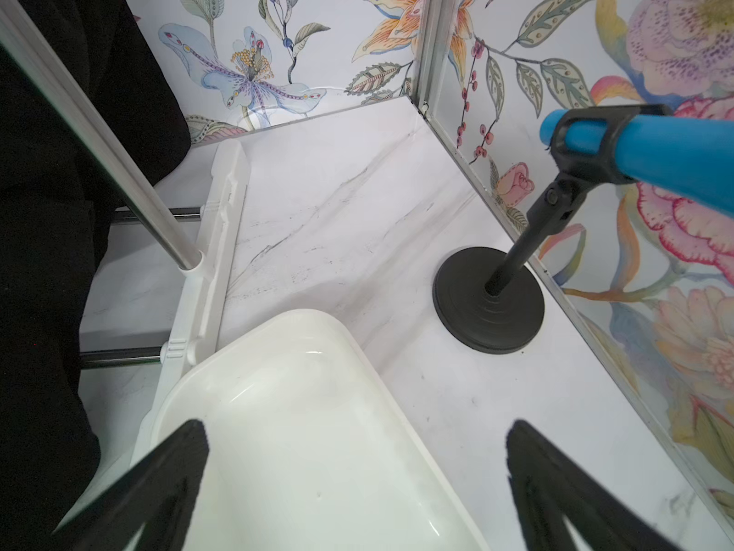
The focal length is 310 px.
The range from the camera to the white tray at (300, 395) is two hundred ninety-one millimetres.
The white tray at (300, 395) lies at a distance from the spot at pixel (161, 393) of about one hundred sixteen millimetres.
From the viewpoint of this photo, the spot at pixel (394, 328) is three hundred twenty-nine millimetres away.
